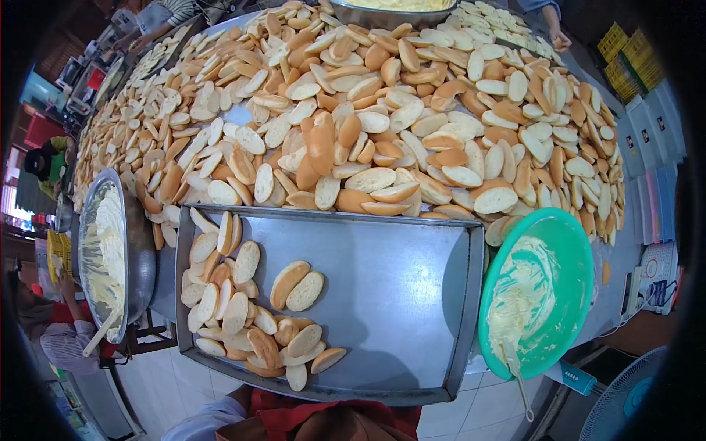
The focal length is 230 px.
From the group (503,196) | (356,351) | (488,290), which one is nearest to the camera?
(488,290)

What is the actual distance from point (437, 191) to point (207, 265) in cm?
45.6

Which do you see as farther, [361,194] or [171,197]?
[171,197]

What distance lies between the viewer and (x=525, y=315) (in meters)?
0.322

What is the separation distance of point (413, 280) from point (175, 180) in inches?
22.72

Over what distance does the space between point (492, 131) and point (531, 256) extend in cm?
28.0

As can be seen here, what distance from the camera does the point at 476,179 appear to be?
36.6 cm

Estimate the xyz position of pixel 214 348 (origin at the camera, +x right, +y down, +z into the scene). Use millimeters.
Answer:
(-292, 294, 370)

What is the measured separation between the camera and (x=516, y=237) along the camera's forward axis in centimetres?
27.3

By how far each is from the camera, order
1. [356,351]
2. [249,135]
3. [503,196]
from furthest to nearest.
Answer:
[249,135] → [356,351] → [503,196]

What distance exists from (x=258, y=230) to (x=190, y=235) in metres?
0.184

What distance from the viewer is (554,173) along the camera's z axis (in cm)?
32.0

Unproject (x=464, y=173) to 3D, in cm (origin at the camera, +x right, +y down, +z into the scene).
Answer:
(21.3, -7.6, 36.9)

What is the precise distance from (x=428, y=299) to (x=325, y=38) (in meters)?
0.571

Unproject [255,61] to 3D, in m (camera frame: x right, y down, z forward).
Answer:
(-0.238, -0.401, 0.455)

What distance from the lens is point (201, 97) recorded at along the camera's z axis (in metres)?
0.478

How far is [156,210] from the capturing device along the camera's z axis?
42.3 cm

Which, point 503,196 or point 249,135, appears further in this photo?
point 249,135

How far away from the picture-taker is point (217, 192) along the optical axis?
0.411 m

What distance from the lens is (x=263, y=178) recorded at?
0.398 m

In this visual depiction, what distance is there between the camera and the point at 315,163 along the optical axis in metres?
0.352

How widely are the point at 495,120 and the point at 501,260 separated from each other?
30.2cm
